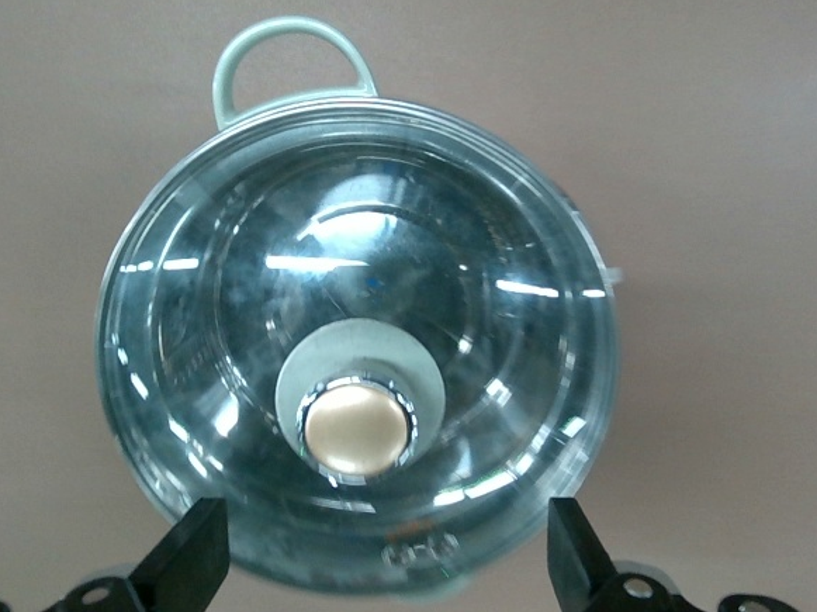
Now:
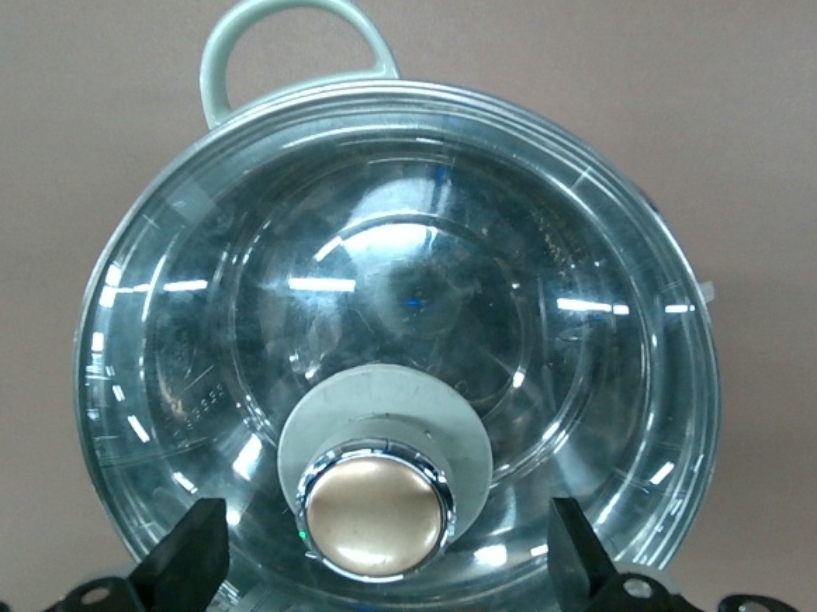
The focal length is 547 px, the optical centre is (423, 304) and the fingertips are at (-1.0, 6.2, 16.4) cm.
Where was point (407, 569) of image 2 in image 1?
[381, 469]
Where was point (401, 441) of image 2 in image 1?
[378, 371]
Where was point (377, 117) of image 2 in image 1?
[359, 125]
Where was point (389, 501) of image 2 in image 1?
[369, 417]
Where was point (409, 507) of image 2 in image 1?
[384, 422]
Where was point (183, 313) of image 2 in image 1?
[180, 286]
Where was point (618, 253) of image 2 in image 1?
[545, 244]
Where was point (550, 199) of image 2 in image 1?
[493, 196]
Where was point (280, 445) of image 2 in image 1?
[278, 384]
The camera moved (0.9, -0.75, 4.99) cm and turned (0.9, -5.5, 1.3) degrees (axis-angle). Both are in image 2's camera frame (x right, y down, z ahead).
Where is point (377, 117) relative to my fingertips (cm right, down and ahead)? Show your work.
Same point in image 1: (359, 125)
Lens distortion: small
Without the rotation = (359, 125) rotated by (-0.9, 5.5, -1.3) degrees = (408, 137)
Shift in x = 408 - 377 = 31 px
Pixels from centre = 408 - 423 = -15 px
Depth = (focal length × move right - pixels from centre × move ahead) / shift = (547 × 0.9 - (-15) × 4.99) / 31 = (492.3 - (-74.85)) / 31 = 567.15 / 31 = 18.3 cm
Right of the camera = (x - centre x) × depth / focal length = (377 - 423) × 18.3 / 547 = -1.5 cm
Down from the camera = (y - centre y) × depth / focal length = (117 - 304) × 18.3 / 547 = -6.3 cm
Offset = (right, down, depth) - fingertips = (-1.5, -6.3, 18.3) - (-1.0, 6.2, 16.4) = (-0.5, -12.5, 1.9) cm
Between the fingers? no
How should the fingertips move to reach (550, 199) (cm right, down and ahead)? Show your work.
Same point in image 1: (493, 196)
Lens distortion: small
Without the rotation = (493, 196) rotated by (-0.9, 5.5, -1.3) degrees = (544, 201)
Shift in x = 544 - 550 = -6 px, too small to triangulate
Estimated depth ≈ 19.7 cm
Right of the camera = (x - centre x) × depth / focal length = (550 - 423) × 19.7 / 547 = 4.6 cm
Down from the camera = (y - centre y) × depth / focal length = (199 - 304) × 19.7 / 547 = -3.8 cm
Offset = (right, down, depth) - fingertips = (4.6, -3.8, 19.7) - (-1.0, 6.2, 16.4) = (5.6, -10.0, 3.3) cm
Between the fingers? no
